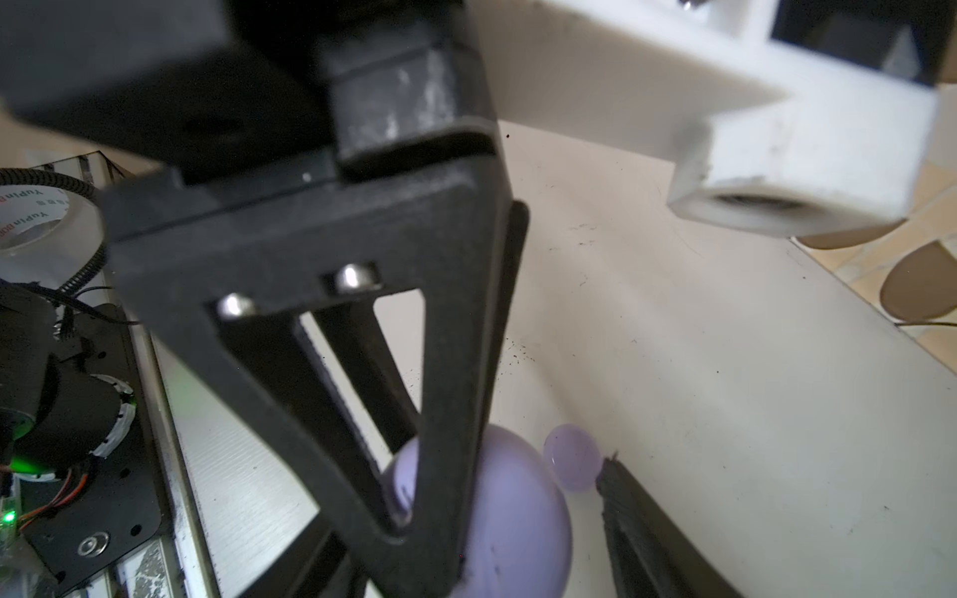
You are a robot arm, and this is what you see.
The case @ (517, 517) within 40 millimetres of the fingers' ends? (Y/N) Y
